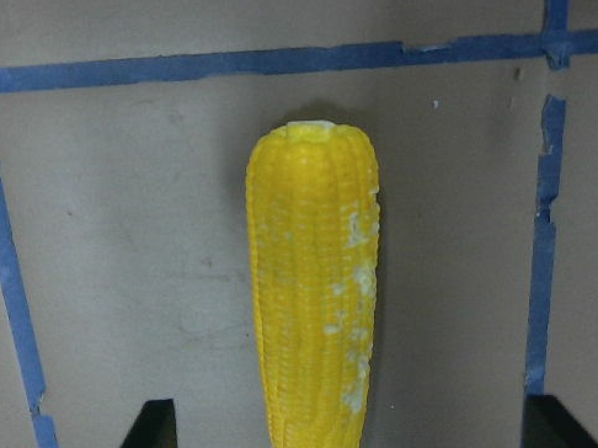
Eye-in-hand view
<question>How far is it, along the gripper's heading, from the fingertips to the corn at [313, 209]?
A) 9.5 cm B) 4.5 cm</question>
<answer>B</answer>
